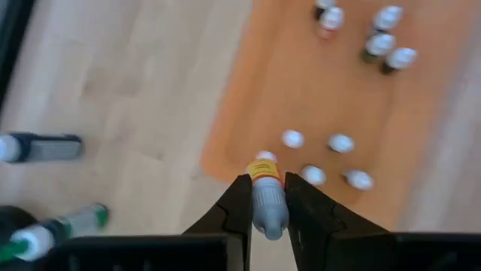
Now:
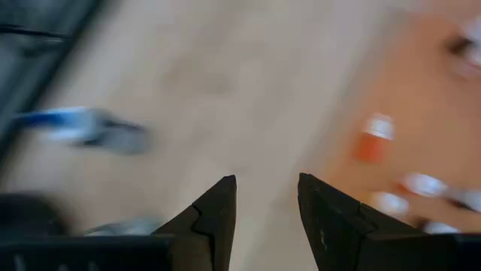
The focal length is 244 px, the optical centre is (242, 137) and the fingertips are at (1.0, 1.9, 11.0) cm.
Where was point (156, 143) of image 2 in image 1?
[92, 147]
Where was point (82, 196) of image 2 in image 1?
[43, 198]
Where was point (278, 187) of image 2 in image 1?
[192, 161]
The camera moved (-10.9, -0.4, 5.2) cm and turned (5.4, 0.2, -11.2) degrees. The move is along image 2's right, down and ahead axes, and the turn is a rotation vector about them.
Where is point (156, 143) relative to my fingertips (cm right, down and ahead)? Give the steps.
Same point in image 1: (92, 147)
Lens distortion: small
Corrected for the turn = (92, 147) rotated by (-5.4, -0.2, 11.2) degrees = (89, 140)
Disparity in x = 89 - 156 = -67 px
Pixels from centre = 89 - 242 = -153 px
Depth = (focal length * move right - pixels from centre * move ahead) / disparity = (244 * (-10.9) - (-153) * 5.2) / (-67) = (-2659.6 - (-795.6)) / (-67) = -1864 / (-67) = 27.8 cm
Right of the camera = (x - centre x) * depth / focal length = (156 - 242) * 27.8 / 244 = -9.8 cm
Down from the camera = (y - centre y) * depth / focal length = (143 - 137) * 27.8 / 244 = 0.7 cm
From the fingertips = (right, down, depth) - fingertips = (-9.8, 0.7, 27.8) - (1.0, 1.9, 11.0) = (-10.8, -1.2, 16.8) cm
Between the fingers? no
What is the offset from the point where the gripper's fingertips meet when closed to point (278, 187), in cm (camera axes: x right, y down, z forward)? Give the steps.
Same point in image 1: (192, 161)
Lens distortion: small
Corrected for the turn = (192, 161) rotated by (-5.4, -0.2, 11.2) degrees = (184, 174)
Disparity in x = 184 - 278 = -94 px
Pixels from centre = 184 - 242 = -58 px
Depth = (focal length * move right - pixels from centre * move ahead) / disparity = (244 * (-10.9) - (-58) * 5.2) / (-94) = (-2659.6 - (-301.6)) / (-94) = -2358 / (-94) = 25.1 cm
Right of the camera = (x - centre x) * depth / focal length = (278 - 242) * 25.1 / 244 = 3.7 cm
Down from the camera = (y - centre y) * depth / focal length = (187 - 137) * 25.1 / 244 = 5.1 cm
From the fingertips = (right, down, depth) - fingertips = (3.7, 5.1, 25.1) - (1.0, 1.9, 11.0) = (2.7, 3.2, 14.1) cm
Between the fingers? no
